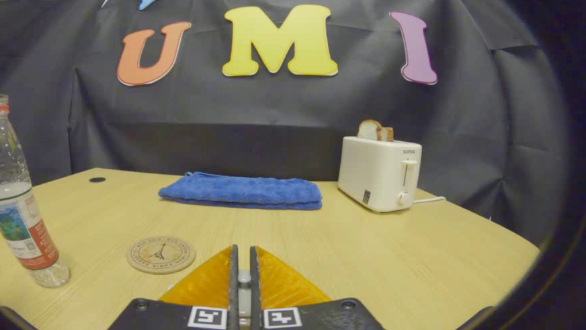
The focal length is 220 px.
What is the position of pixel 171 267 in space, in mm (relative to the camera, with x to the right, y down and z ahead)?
(-125, 132, 183)

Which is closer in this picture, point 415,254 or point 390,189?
point 415,254

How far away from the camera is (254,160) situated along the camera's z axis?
0.634m

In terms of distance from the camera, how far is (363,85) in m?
0.587

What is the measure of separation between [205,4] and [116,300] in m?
1.002

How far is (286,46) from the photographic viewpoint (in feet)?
1.908

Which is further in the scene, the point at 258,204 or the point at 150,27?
the point at 150,27

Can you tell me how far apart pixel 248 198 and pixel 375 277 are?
0.963 feet

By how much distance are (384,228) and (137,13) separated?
1.270m

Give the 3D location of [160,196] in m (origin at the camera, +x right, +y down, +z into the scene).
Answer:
(-0.278, 0.081, 0.391)

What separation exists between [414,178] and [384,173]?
3.24 inches

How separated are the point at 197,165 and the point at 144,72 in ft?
1.480

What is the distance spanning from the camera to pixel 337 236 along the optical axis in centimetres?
32.1

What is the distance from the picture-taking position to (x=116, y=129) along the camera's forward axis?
1.920ft

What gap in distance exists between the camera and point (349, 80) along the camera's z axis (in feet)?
1.932

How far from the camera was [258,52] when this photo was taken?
0.588 m

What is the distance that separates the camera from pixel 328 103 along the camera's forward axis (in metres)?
0.603

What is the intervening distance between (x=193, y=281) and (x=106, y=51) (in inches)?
41.87

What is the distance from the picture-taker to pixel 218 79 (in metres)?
0.596

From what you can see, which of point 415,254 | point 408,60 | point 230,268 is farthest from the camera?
point 408,60

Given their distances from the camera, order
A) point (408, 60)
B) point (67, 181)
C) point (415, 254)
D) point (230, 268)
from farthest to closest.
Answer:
point (408, 60) → point (67, 181) → point (415, 254) → point (230, 268)

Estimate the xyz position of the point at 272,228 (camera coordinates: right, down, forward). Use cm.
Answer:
(-3.0, 11.8, 33.3)

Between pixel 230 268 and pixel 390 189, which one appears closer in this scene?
pixel 230 268
